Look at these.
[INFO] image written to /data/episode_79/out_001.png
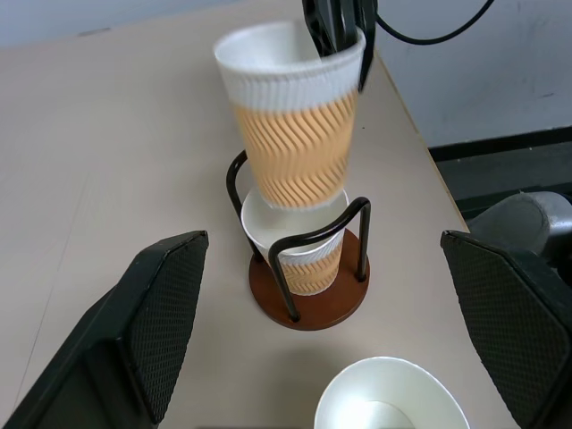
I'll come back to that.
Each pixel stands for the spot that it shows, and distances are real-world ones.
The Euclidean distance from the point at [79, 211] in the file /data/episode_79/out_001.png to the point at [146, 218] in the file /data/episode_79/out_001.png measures 3 inches.
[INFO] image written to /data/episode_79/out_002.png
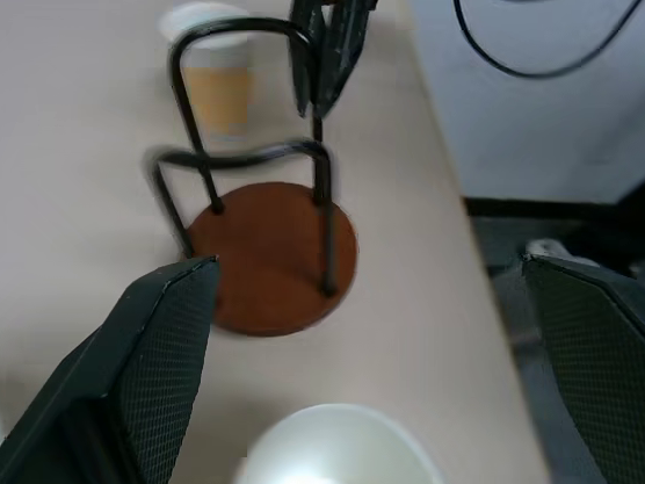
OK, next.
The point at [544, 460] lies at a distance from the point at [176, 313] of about 10 inches.
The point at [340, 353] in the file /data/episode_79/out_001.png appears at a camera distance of 11 inches.
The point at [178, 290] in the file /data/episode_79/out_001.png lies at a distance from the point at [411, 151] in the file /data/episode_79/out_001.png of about 14 inches.
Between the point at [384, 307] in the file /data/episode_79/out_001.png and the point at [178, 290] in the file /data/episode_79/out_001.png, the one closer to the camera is the point at [178, 290] in the file /data/episode_79/out_001.png.
